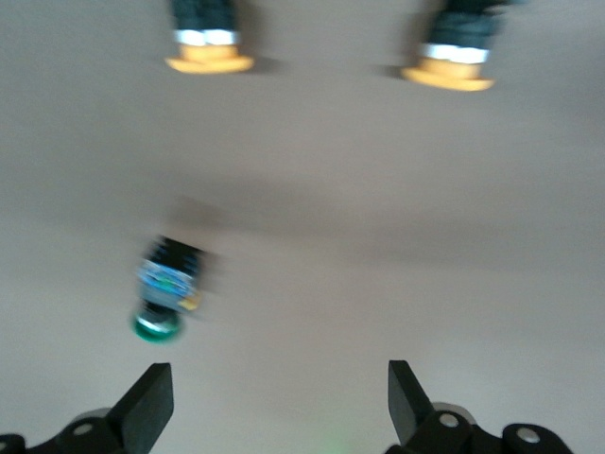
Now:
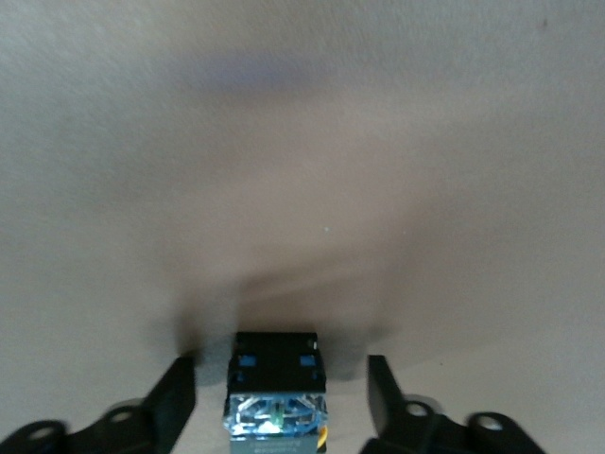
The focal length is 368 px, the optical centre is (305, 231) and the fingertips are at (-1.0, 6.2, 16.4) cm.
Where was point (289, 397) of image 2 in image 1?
[176, 274]
